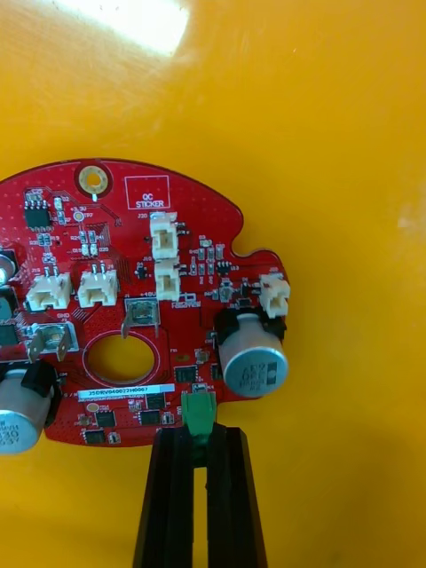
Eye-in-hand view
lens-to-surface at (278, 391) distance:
11.2 centimetres
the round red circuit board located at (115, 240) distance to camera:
8.0 centimetres
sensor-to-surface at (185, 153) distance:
8.7 centimetres
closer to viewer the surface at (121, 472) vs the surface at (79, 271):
the surface at (79, 271)
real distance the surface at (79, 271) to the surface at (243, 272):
3.9 centimetres
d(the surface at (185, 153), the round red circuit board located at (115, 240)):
2.8 centimetres
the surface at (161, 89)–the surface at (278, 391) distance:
9.4 centimetres
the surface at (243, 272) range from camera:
8.6 centimetres
